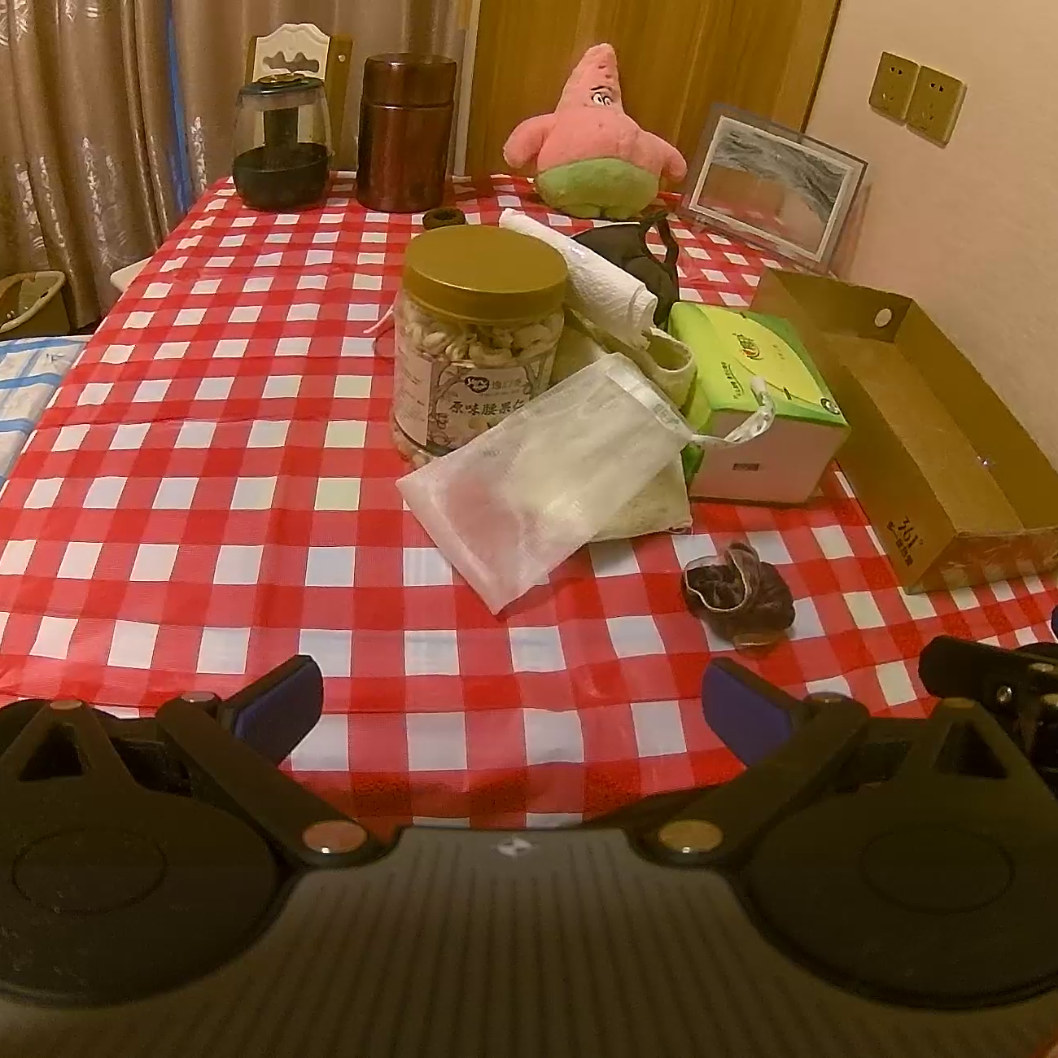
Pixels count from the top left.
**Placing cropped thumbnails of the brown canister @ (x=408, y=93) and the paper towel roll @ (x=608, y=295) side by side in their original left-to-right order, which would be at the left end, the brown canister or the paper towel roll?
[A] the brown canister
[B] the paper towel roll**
A

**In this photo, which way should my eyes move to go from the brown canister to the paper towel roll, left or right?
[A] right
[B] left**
A

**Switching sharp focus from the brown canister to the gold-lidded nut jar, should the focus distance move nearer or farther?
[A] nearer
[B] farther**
A

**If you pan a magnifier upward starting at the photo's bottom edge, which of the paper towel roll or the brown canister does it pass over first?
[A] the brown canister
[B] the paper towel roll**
B

